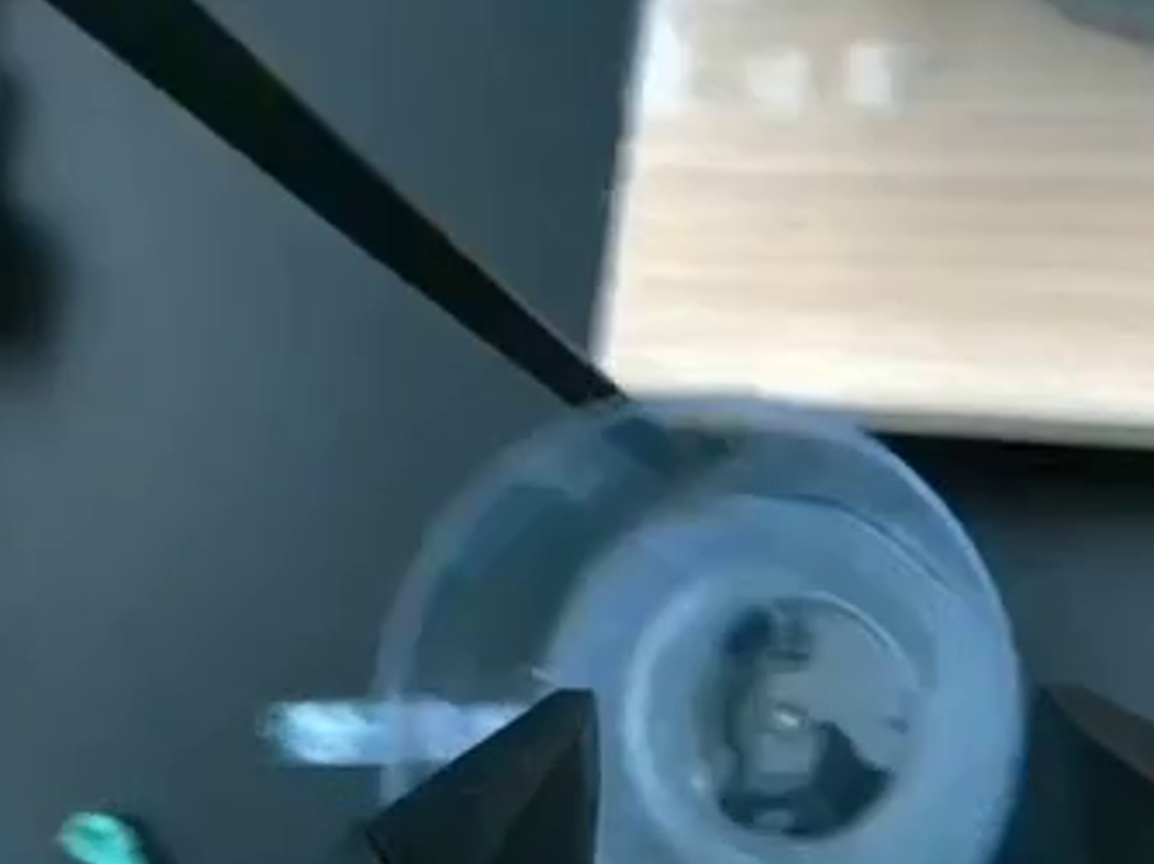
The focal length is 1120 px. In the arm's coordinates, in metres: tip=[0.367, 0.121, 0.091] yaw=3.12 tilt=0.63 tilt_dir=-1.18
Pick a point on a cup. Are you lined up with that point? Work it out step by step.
Cup: at (716, 727)
Going straight down, the gripper lands at: (904, 748)
Gap right in the picture ≈ -0.032 m
Gap up in the picture ≈ 0.003 m
Picture right, in the arm's axes = (cos(yaw), sin(yaw)) = (cos(3.12), sin(3.12)) = (-1.000, 0.022)
Picture up, in the arm's axes = (-sin(yaw), cos(yaw)) = (-0.022, -1.000)
Move = gap right × picture right + gap up × picture up = -0.032 × (-1.000, 0.022) + 0.003 × (-0.022, -1.000) = (0.032, -0.004) m
Goal = tip + move = (0.367, 0.121) + (0.032, -0.004) = (0.399, 0.117) m
Distance to move = √(0.032² + (-0.004)²) = 0.032 m
Lined up (within 0.02 m)? 0.032 ≥ 0.02, so no
